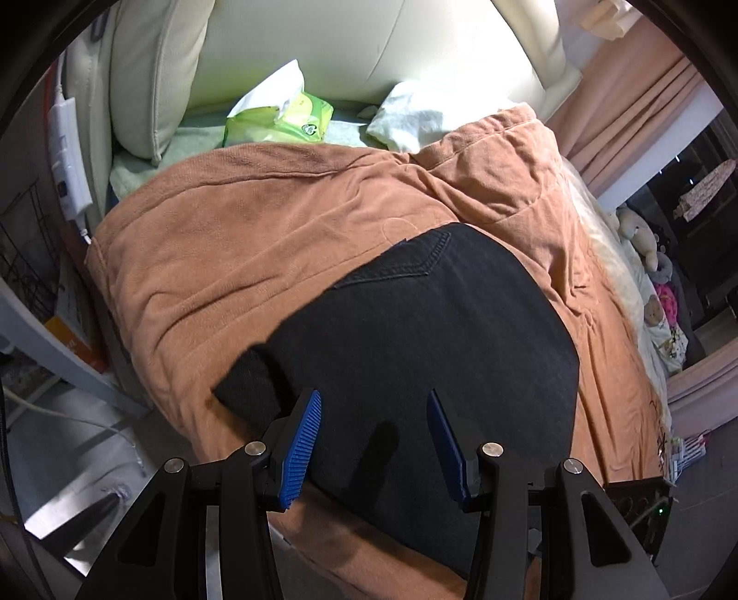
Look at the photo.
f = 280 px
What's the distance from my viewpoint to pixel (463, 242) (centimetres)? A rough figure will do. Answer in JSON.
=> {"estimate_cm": 27}
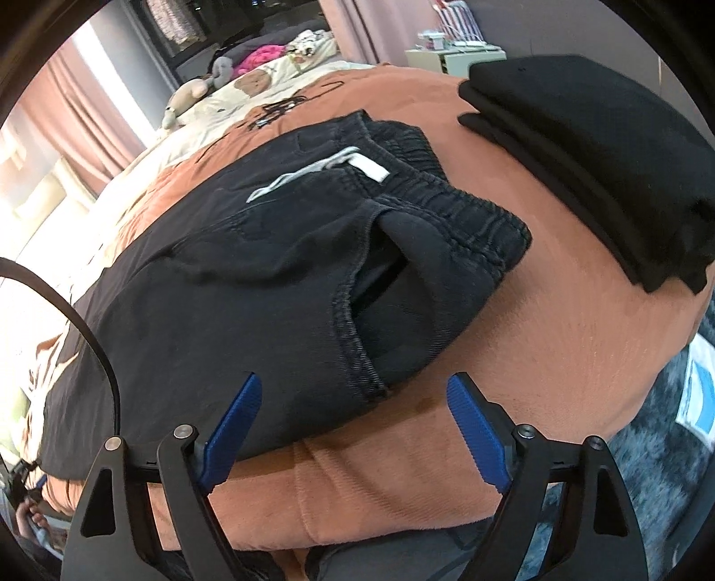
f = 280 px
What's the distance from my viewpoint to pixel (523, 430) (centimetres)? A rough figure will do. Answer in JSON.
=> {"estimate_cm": 7}
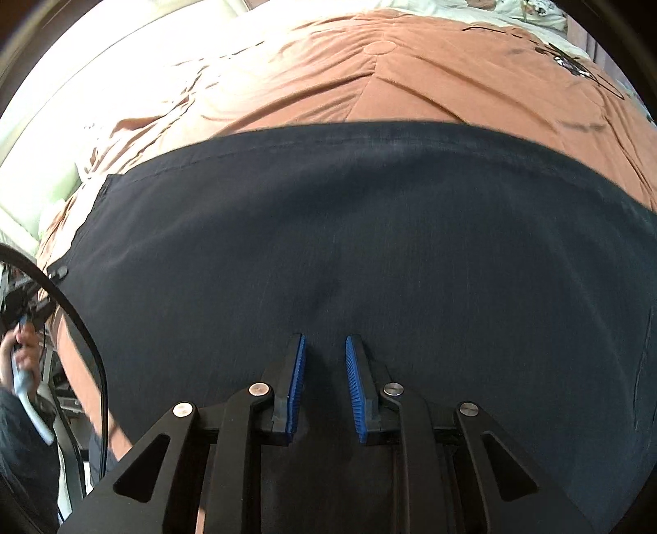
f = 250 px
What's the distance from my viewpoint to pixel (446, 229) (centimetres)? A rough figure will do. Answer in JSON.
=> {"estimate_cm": 15}
